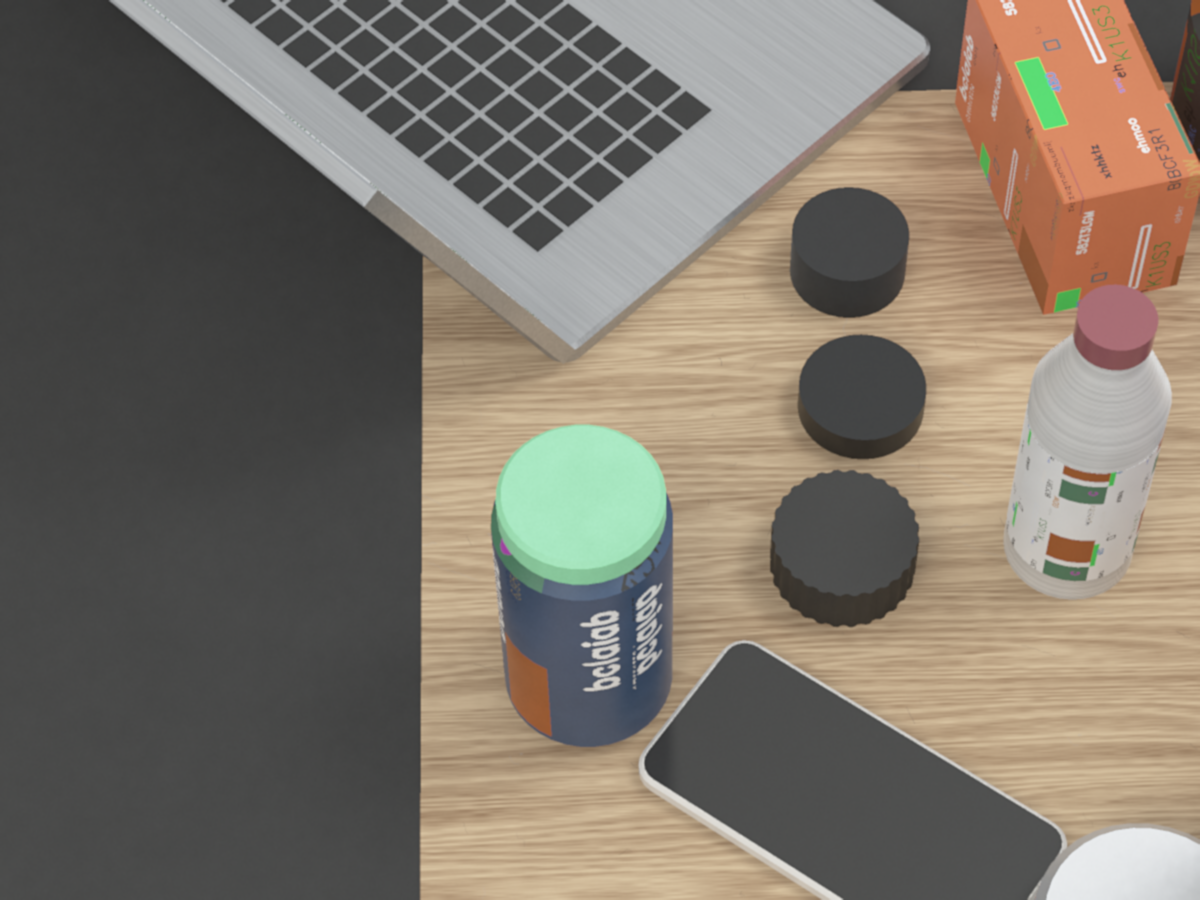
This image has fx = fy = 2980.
Prompt: Depth to the jar seen at <584, 584>, please. Report lengths in m. Return JSON.
Response: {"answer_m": 1.09}

Prompt: Need depth of the phone seen at <839, 791> from the camera. Report lengths in m. Return JSON.
Response: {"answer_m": 1.17}

Prompt: Measure the straight-line distance from the cap seen at <844, 548> to the jar seen at <584, 584>. Report lengths in m. Return JSON.
Response: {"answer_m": 0.16}

Prompt: please estimate depth for the cap seen at <844, 548>
Report lengths in m. Return JSON.
Response: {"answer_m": 1.21}

